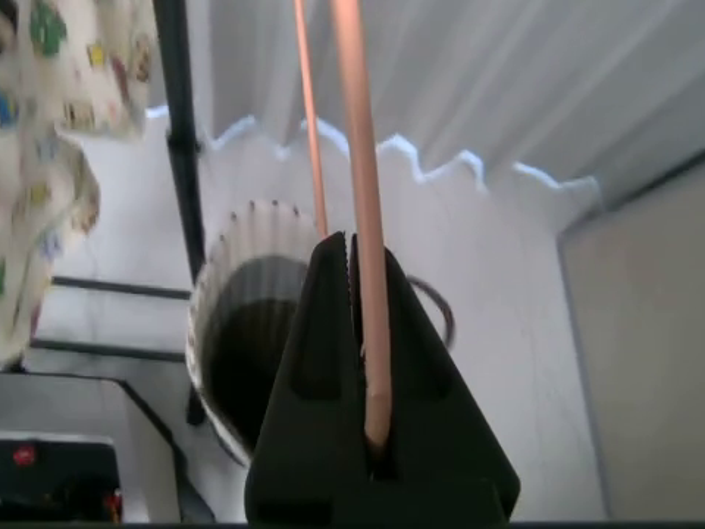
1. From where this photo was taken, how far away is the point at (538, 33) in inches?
38.9
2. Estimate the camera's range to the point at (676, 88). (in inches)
43.4
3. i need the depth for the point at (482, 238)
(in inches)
52.3
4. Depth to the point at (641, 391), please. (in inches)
43.6
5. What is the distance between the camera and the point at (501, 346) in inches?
48.4
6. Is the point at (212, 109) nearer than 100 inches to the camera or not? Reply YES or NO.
YES
